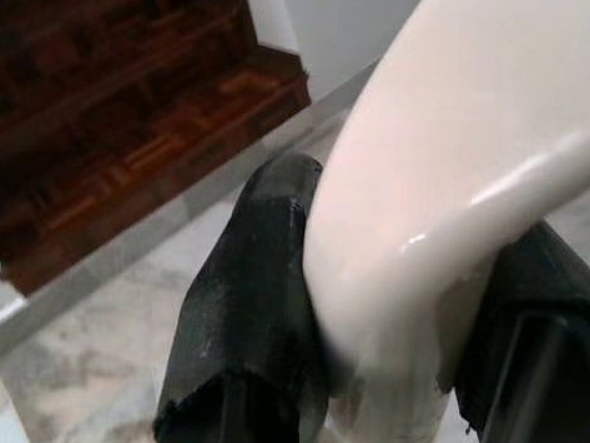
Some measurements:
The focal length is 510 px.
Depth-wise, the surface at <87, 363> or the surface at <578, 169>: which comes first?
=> The surface at <578, 169>
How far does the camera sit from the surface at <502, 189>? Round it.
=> 7 cm
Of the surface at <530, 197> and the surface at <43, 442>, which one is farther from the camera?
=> The surface at <43, 442>
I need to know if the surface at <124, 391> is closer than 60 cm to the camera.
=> No
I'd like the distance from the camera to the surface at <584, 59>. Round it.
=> 6 cm
